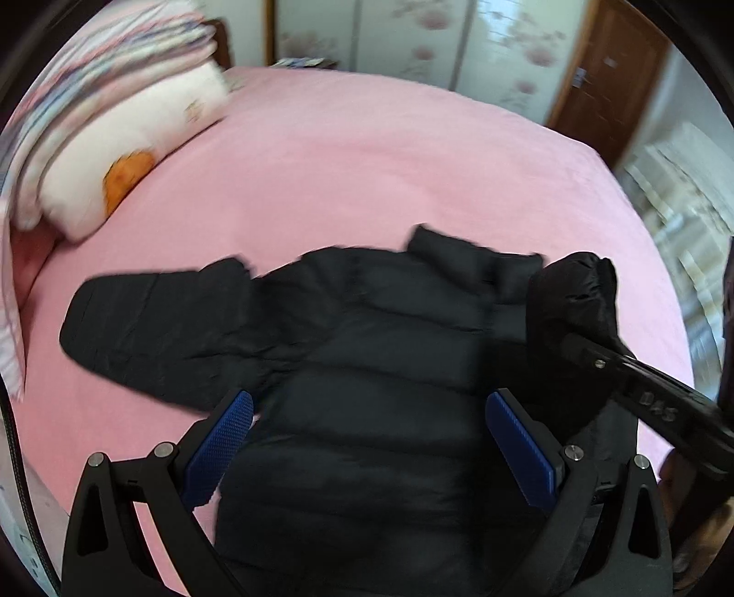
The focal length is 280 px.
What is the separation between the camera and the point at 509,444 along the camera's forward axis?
8.5 centimetres

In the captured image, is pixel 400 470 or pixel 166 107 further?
pixel 166 107

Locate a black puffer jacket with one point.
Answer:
[376,368]

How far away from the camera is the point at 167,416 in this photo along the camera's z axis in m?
0.256

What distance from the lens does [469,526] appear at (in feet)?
0.639

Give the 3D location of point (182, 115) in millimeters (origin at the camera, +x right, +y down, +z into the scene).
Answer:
(-449, -481, 461)

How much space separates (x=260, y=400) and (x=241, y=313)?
0.301 feet

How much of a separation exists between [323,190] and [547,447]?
48.9cm

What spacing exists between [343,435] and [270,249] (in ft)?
0.905

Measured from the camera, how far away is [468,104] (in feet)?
2.820

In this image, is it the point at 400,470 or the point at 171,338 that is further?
the point at 171,338

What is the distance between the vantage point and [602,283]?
15.3 centimetres

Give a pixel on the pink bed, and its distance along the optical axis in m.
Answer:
(367, 175), 0.496 m

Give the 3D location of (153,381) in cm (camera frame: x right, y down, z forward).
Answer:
(-24.4, 8.1, 25.2)

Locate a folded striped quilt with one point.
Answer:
[91,80]

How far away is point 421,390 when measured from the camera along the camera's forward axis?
27.2 cm

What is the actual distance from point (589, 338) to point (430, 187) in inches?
16.74

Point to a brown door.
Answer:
(605, 78)

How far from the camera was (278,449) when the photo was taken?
233 mm

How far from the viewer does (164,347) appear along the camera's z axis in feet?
0.885

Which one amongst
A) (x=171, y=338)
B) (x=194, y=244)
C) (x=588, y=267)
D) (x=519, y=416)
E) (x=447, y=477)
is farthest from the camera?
(x=194, y=244)
